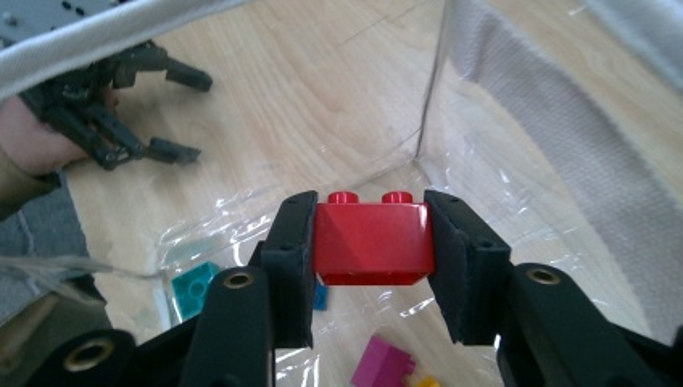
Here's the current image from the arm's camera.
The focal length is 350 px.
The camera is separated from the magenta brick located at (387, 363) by 21.5 cm.
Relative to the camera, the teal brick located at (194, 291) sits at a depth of 25.7 cm.
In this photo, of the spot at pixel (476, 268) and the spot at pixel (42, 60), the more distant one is the spot at pixel (42, 60).
